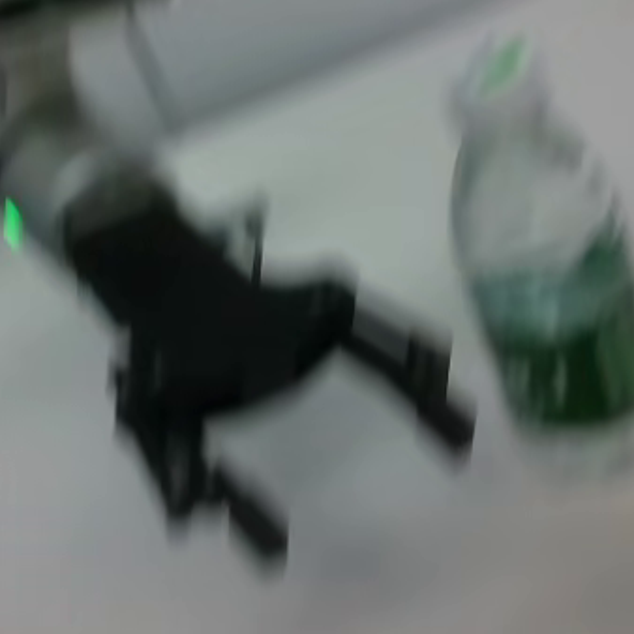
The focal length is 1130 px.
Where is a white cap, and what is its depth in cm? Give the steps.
Location: (498, 90)
Opposite edges: (450, 95), (542, 70)
Size in the image = √((542 − 450)² + (95 − 70)²) = 95 px
True size ≈ 3.0 cm
Distance from the camera = focal length × true size / size in the image = 1130 × 3.0 / 95 = 35.7 cm
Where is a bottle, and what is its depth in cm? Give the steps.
Location: (535, 212)
Opposite edges: (465, 281), (625, 238)
Size in the image = √((625 − 465)² + (281 − 238)²) = 166 px
True size ≈ 5.7 cm
Distance from the camera = focal length × true size / size in the image = 1130 × 5.7 / 166 = 38.8 cm
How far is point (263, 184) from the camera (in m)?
0.72
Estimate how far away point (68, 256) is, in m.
0.40
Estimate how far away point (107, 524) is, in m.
0.50
